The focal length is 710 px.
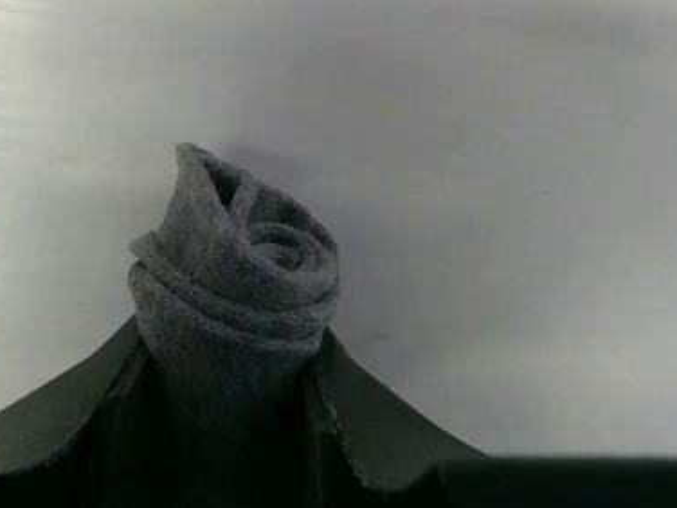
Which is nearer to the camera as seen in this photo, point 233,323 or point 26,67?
point 233,323

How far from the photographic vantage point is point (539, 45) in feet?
0.543

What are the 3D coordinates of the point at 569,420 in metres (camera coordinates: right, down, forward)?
(0.063, 0.045, 0.201)

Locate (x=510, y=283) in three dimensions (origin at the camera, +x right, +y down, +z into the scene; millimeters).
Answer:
(43, 7, 182)

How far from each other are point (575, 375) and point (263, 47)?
0.395 feet

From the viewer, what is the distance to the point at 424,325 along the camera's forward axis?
17.8 cm

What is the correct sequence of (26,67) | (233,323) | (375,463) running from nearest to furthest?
(375,463), (233,323), (26,67)

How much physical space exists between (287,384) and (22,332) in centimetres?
7.0

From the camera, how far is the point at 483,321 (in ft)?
0.600

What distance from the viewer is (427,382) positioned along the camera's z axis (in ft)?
0.601

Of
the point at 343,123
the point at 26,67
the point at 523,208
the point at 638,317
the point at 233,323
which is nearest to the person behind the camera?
the point at 233,323

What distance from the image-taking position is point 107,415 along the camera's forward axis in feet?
0.271

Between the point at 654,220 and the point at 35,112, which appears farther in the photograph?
the point at 654,220

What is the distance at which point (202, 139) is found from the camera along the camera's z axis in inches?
5.82

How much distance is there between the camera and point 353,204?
0.534 feet

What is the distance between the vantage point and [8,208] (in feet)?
0.457

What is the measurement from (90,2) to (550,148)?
11.0 centimetres

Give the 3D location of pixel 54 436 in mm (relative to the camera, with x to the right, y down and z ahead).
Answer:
(-31, 20, 75)

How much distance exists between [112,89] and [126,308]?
4.8 centimetres

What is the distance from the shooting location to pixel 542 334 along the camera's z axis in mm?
190

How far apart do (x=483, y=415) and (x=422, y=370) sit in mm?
24

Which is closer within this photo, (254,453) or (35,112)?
(254,453)
